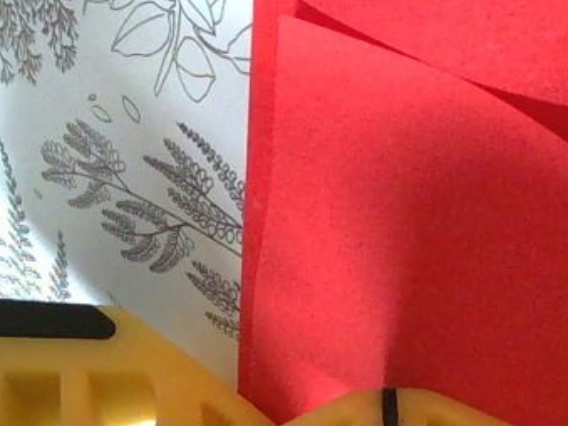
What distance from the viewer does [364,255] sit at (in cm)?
8.7

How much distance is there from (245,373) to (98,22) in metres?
0.066

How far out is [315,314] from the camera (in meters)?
0.098

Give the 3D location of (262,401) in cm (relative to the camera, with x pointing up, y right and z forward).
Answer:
(-3.2, -0.3, 11.7)

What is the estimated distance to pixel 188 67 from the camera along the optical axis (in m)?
0.103

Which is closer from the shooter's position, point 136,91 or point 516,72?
point 516,72

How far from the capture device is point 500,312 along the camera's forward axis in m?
0.076

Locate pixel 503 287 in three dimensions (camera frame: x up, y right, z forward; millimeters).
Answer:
(-9, 26, 74)

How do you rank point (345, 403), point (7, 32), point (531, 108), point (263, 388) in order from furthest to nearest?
point (7, 32), point (263, 388), point (345, 403), point (531, 108)

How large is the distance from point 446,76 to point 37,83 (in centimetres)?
9.7

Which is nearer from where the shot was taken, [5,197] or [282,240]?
[282,240]

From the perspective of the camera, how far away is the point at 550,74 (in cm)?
6.2

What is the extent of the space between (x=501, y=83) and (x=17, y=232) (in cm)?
13.8

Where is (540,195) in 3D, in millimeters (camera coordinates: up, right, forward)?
(2, 28, 67)

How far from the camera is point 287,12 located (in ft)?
0.279

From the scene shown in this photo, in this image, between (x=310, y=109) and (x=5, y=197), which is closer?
(x=310, y=109)

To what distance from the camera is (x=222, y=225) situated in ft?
0.364

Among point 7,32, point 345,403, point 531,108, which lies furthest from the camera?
point 7,32

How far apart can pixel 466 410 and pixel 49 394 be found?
0.061 meters

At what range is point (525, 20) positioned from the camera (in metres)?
0.062

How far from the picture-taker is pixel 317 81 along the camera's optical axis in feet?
0.277
